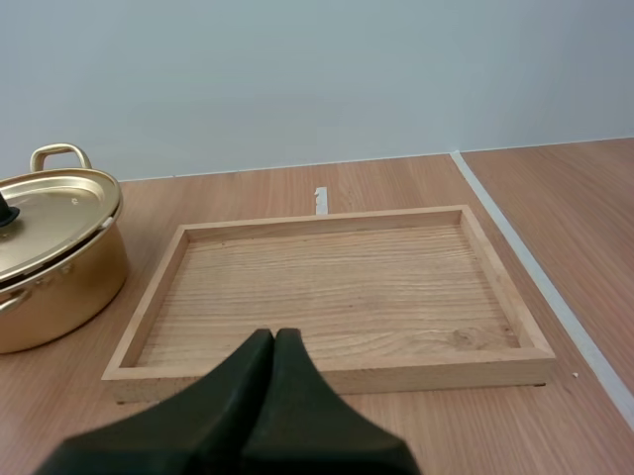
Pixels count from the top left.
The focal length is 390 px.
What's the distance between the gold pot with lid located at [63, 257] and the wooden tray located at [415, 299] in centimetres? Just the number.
24.2
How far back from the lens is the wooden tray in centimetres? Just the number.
27.7
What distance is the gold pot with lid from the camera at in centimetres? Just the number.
25.2
